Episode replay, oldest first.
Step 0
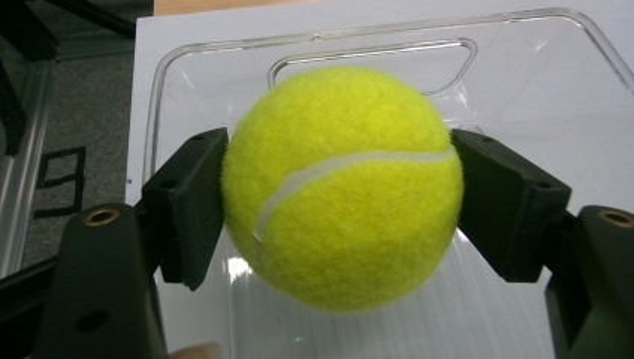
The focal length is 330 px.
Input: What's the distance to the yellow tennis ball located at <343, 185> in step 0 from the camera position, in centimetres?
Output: approximately 7.5 cm
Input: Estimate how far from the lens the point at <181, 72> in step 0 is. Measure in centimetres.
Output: approximately 11.7 cm
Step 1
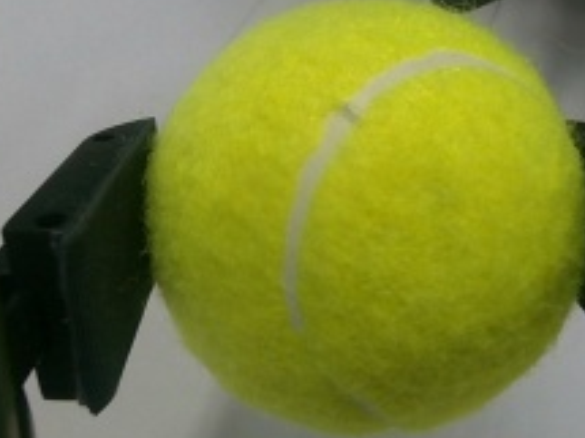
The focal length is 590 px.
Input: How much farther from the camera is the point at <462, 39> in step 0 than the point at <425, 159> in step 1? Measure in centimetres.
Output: 5.3 cm
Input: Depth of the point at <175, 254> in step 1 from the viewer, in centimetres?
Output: approximately 8.9 cm
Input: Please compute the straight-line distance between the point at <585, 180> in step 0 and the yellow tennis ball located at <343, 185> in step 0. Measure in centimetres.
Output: approximately 17.6 cm
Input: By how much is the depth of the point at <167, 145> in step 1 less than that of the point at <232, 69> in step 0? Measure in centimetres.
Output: 3.2 cm
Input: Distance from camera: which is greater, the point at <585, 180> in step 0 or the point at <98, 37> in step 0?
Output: the point at <98, 37> in step 0
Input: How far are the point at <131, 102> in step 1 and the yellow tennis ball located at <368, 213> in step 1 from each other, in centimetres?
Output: approximately 15.3 cm
